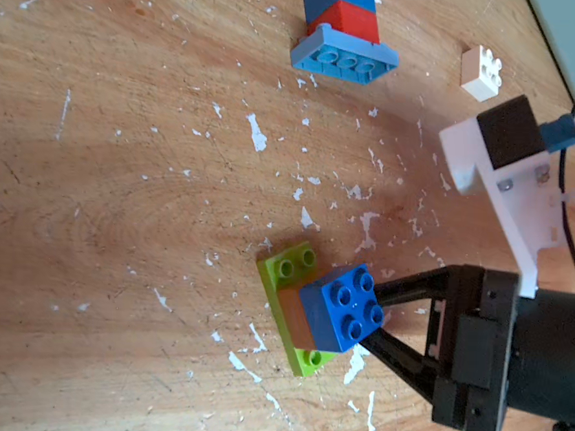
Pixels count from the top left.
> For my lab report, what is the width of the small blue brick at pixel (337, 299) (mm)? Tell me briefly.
Probably around 37 millimeters.
